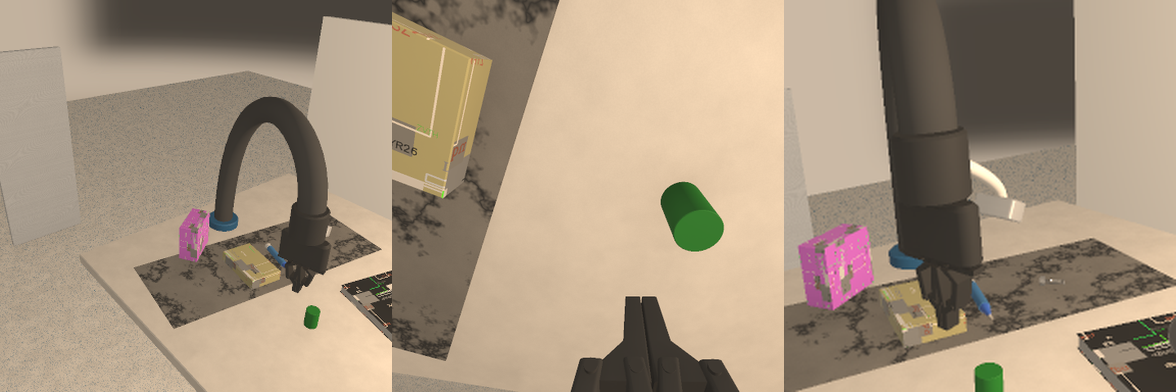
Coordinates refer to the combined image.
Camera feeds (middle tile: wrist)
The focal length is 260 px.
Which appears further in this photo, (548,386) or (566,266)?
(548,386)

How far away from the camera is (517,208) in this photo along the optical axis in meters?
0.196

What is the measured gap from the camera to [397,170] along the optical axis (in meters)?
0.157

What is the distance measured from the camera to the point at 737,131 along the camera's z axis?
0.160 metres

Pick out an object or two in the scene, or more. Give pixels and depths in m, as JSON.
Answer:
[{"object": "cylinder", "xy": [691, 217], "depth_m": 0.143}, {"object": "box", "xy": [408, 99], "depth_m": 0.138}]

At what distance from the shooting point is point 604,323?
0.811 ft

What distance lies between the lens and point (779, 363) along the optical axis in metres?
0.260

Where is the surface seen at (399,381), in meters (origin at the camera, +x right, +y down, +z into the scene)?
(-1.382, 1.356, 1.977)

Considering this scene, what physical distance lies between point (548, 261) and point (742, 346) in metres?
0.215

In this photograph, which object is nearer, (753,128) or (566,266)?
(753,128)

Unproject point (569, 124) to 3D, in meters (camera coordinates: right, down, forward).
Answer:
(-0.012, -0.046, 0.166)

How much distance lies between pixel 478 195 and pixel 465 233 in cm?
3.7

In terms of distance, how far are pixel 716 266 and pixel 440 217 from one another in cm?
22.3

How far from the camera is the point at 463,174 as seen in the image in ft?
0.594

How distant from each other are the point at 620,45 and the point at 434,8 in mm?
101

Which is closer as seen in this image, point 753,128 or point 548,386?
point 753,128

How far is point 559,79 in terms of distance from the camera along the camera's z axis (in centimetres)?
15.5

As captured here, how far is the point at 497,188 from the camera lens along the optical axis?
18.8 cm
